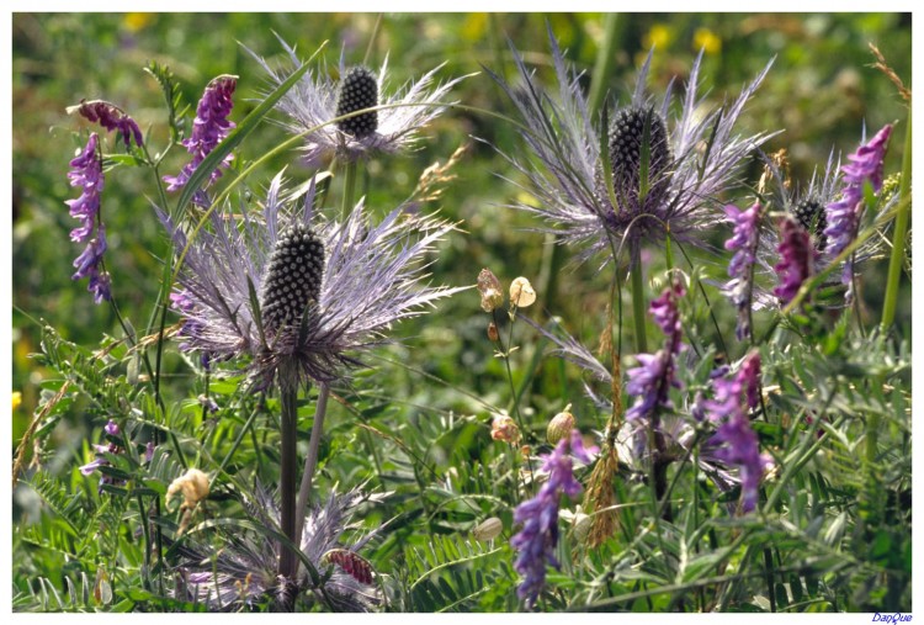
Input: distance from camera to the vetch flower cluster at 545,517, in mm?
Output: It's roughly 560 millimetres from the lens.
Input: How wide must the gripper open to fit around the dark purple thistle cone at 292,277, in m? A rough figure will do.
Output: Probably around 0.02 metres.
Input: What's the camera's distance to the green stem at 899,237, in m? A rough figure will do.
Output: Looks like 0.60 metres.
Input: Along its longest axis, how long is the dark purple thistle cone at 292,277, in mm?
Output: close to 43 millimetres
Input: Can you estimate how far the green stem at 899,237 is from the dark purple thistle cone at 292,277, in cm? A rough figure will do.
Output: The distance is about 23 centimetres.
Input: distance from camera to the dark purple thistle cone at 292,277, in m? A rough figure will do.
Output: Estimated at 0.67 metres.
